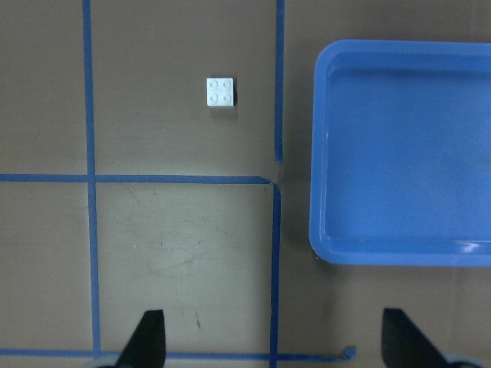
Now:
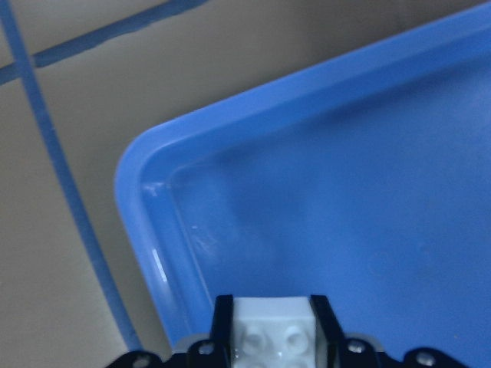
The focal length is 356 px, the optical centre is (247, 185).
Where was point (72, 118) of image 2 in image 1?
[295, 20]
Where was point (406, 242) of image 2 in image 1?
[431, 150]
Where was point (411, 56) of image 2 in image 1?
[474, 56]
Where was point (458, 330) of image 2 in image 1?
[437, 204]
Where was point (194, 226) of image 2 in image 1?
[333, 100]
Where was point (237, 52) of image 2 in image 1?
[391, 22]
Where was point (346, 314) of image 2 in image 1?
[388, 175]
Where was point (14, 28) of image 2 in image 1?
out of view
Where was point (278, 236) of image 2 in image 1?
[371, 122]
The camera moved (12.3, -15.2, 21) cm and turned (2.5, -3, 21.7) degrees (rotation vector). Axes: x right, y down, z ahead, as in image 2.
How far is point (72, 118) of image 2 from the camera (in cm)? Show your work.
In image 1: (295, 20)
Lens distortion: small
Without the rotation = (295, 20) rotated by (-2.5, 3, -21.7) degrees = (252, 28)
Parallax in x = 252 - 72 = 180 px
Pixels from centre = 252 - 247 = 5 px
Depth = (focal length * move right - pixels from centre * move ahead) / parallax = (356 * 12.3 - 5 * 21) / 180 = (4378.8 - 105) / 180 = 4273.8 / 180 = 23.7 cm
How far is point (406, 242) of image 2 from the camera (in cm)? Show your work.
In image 1: (431, 150)
Lens distortion: small
Without the rotation = (431, 150) rotated by (-2.5, 3, -21.7) degrees = (429, 94)
Parallax in y = 94 - 242 = -148 px
Pixels from centre = 94 - 185 = -91 px
Depth = (focal length * move down - pixels from centre * move ahead) / parallax = (356 * (-15.2) - (-91) * 21) / (-148) = (-5411.2 - (-1911)) / (-148) = -3500.2 / (-148) = 23.6 cm
